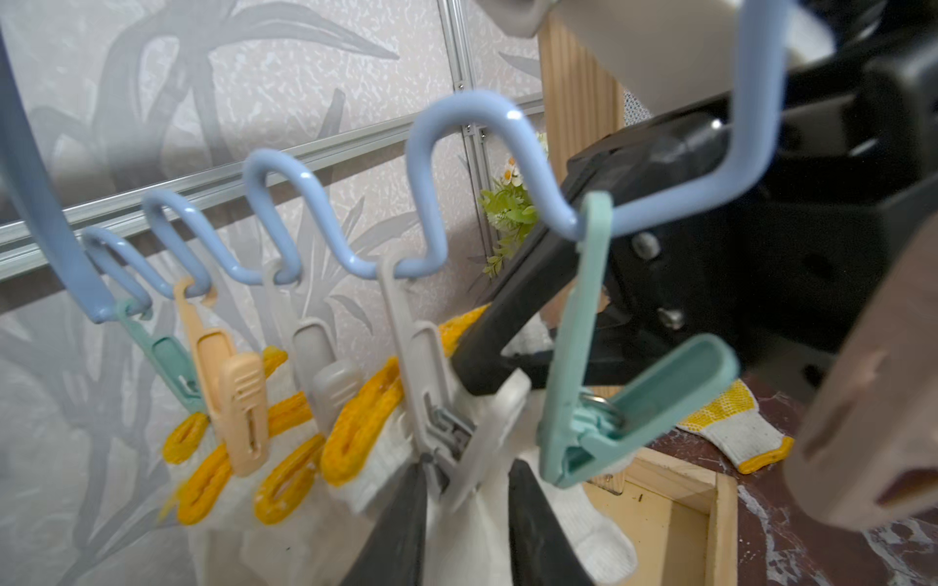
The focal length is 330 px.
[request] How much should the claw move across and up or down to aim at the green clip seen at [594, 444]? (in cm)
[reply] right by 3.0, up by 2.2
